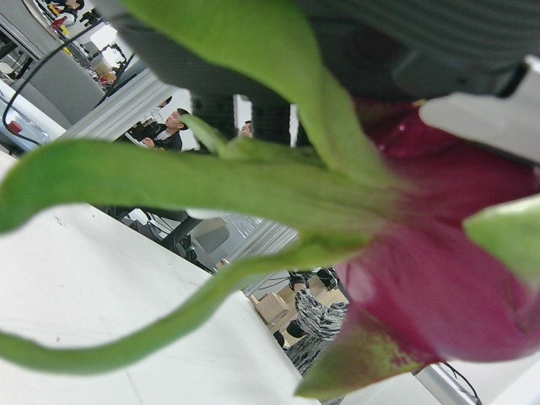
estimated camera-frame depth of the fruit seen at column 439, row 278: 4.1in.
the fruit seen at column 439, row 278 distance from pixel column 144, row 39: 3.7in.
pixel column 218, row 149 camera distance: 4.5in.
